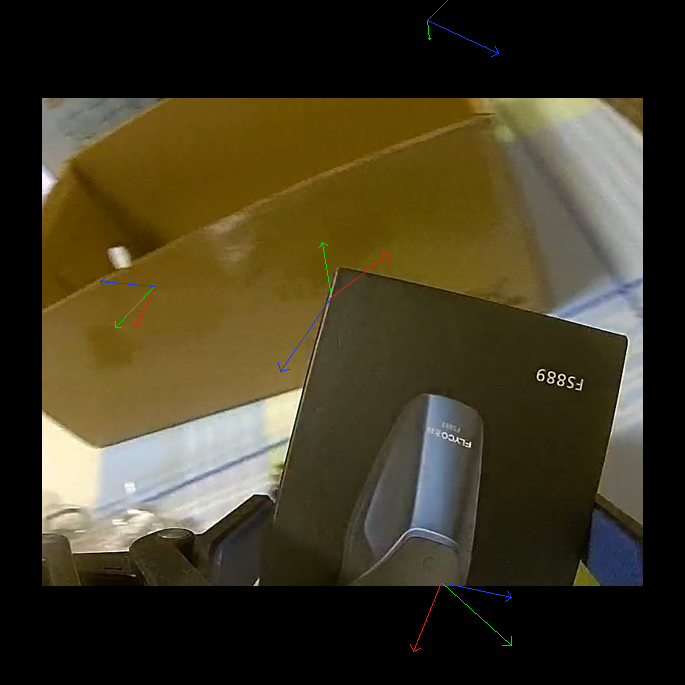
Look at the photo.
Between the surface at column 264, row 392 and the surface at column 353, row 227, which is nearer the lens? The surface at column 353, row 227
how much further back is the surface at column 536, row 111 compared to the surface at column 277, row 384 75 mm
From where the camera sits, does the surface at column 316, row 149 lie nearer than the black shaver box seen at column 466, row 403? No
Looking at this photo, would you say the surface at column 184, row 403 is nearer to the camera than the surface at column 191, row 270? No
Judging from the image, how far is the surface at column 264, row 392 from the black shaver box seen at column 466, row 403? 245 mm
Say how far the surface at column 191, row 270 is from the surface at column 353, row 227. 79 mm
